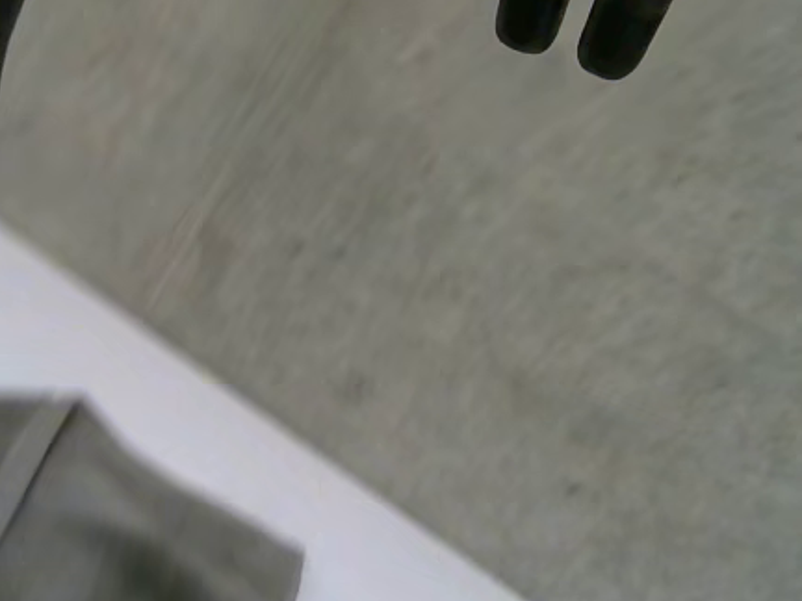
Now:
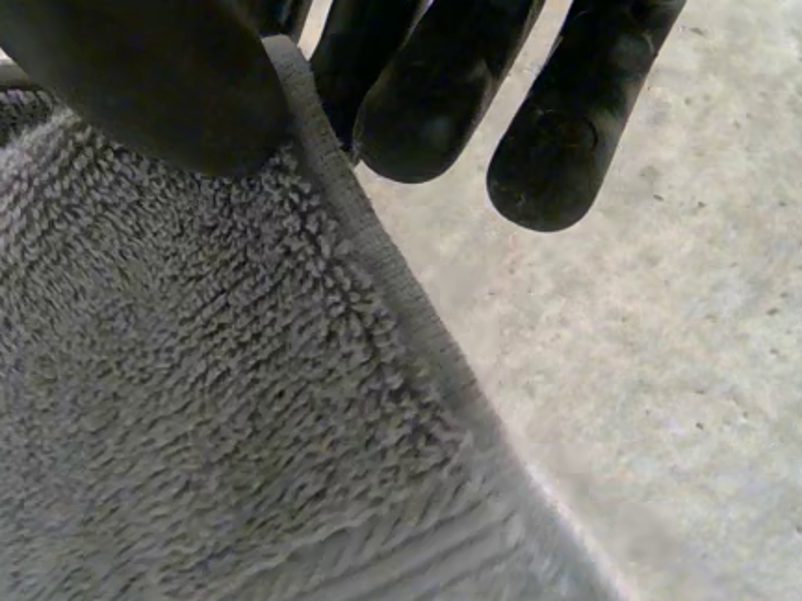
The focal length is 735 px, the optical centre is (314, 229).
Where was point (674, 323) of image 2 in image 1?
[591, 204]
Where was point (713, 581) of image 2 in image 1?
[650, 450]
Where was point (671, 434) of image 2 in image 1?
[597, 315]
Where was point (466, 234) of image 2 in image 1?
[375, 141]
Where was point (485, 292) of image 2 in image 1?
[401, 199]
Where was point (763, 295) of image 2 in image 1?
[670, 165]
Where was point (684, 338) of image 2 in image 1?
[601, 218]
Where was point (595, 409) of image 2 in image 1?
[522, 301]
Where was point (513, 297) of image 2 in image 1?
[430, 200]
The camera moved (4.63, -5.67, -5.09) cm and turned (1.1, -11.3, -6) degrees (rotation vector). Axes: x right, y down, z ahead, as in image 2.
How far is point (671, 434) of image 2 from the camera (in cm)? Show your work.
In image 1: (597, 315)
Lens distortion: small
With the camera's turn undone = (597, 315) rotated by (-1.1, 11.3, 6) degrees = (768, 379)
Shift in x = 768 - 671 = 97 px
Pixels from centre = 768 - 314 = 454 px
Depth = (focal length * move right - pixels from centre * move ahead) / shift = (735 * 4.63 - 454 * (-5.09)) / 97 = (3403.05 - (-2310.86)) / 97 = 5713.91 / 97 = 58.9 cm
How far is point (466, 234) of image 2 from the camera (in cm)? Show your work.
In image 1: (375, 141)
Lens distortion: small
With the camera's turn undone = (375, 141) rotated by (-1.1, 11.3, 6) degrees = (533, 167)
Shift in x = 533 - 466 = 67 px
Pixels from centre = 533 - 314 = 219 px
Depth = (focal length * move right - pixels from centre * move ahead) / shift = (735 * 4.63 - 219 * (-5.09)) / 67 = (3403.05 - (-1114.71)) / 67 = 4517.76 / 67 = 67.4 cm
